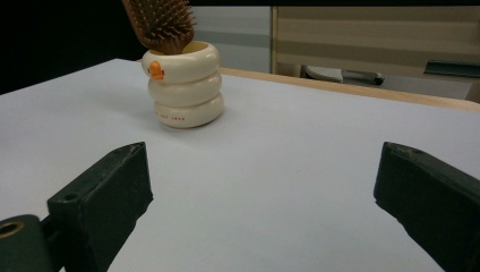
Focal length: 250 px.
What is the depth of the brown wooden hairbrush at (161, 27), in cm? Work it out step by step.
Physical size ~ 7.7 cm
Opposite edges: (133, 27), (193, 27)
Size in pixels = 193 - 133 = 60 px
Depth = focal length * physical size / size in pixels = 250 * 7.7 / 60 = 32.1 cm
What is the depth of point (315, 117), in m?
0.351
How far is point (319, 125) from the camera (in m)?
0.332
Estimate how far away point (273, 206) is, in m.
0.220
